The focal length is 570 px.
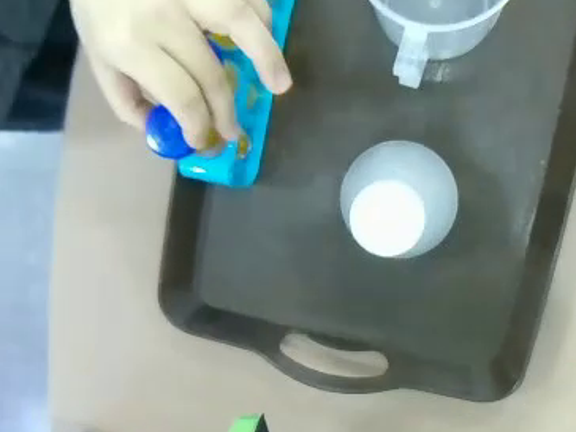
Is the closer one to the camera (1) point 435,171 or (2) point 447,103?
(1) point 435,171

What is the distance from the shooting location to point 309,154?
1.408ft

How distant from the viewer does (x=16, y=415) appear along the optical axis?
5.466ft

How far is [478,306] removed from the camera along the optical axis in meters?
0.411

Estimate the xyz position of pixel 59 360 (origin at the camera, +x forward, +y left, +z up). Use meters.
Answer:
(0.513, 0.224, -0.133)

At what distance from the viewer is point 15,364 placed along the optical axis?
164.1 cm

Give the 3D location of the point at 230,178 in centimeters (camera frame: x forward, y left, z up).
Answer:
(39.3, 4.0, 2.6)

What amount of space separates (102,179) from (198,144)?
0.657ft

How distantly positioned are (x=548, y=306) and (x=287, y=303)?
8.01 inches

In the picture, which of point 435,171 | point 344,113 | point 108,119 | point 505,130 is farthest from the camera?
point 108,119

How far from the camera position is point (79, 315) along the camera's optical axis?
1.644ft

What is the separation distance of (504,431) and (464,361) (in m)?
0.073

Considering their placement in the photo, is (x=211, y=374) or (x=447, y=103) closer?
(x=447, y=103)

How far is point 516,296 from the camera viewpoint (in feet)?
1.320

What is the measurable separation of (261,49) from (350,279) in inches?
8.22

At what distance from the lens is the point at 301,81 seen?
425 mm

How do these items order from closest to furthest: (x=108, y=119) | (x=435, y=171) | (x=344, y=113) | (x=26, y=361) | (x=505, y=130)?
1. (x=435, y=171)
2. (x=505, y=130)
3. (x=344, y=113)
4. (x=108, y=119)
5. (x=26, y=361)

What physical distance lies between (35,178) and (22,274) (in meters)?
0.288

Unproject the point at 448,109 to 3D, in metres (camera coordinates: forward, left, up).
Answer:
(0.402, -0.115, 0.078)

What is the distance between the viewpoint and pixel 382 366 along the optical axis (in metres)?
0.432

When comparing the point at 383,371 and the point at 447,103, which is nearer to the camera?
the point at 447,103

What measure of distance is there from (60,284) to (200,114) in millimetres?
285

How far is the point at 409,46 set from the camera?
311 mm
